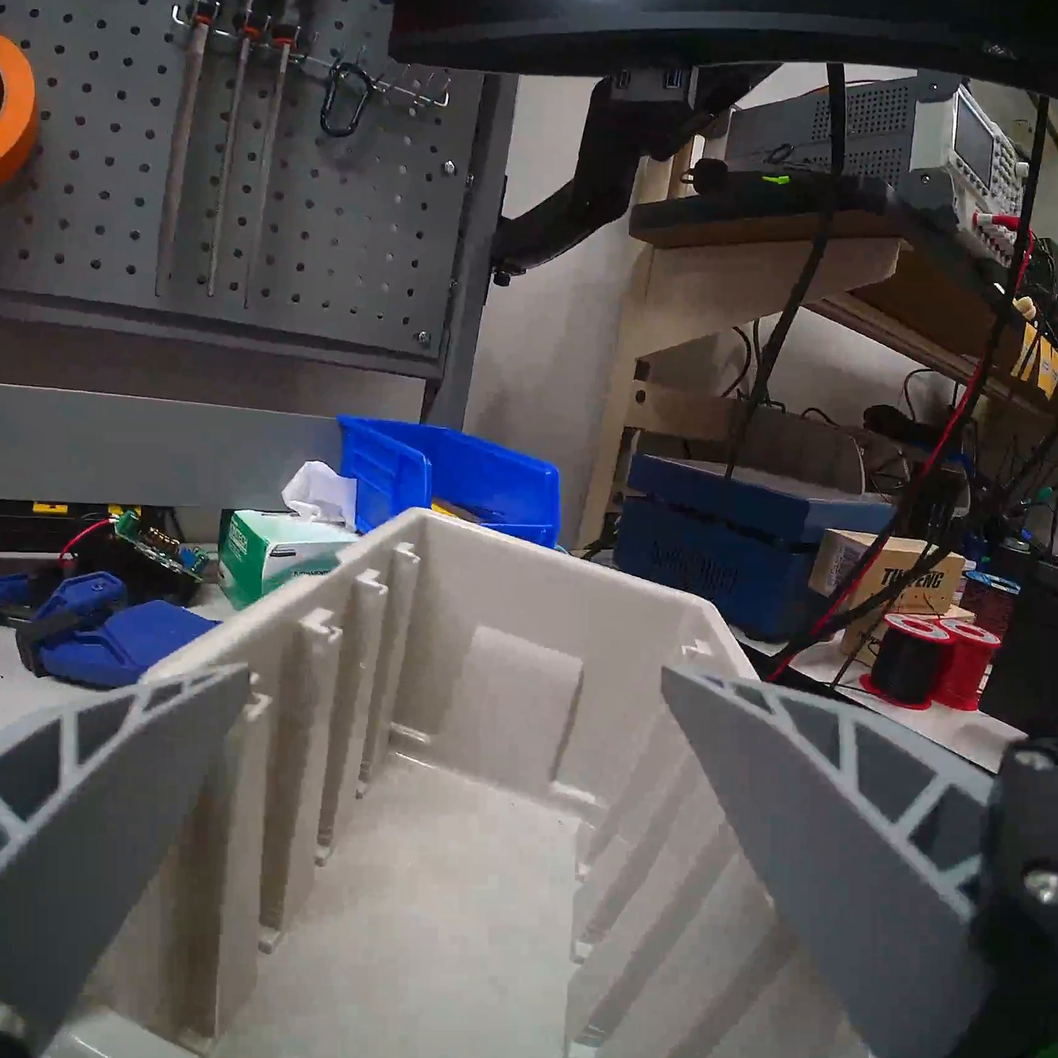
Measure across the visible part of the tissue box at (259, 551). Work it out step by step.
Physical size ≈ 9.4 cm
Opposite edges: (220, 567), (327, 524)
Apparent size = sqrt((327 - 220)^2 + (567 - 524)^2) = 115 px
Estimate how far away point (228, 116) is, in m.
0.423
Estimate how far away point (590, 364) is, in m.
0.790
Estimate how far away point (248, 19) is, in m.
0.389
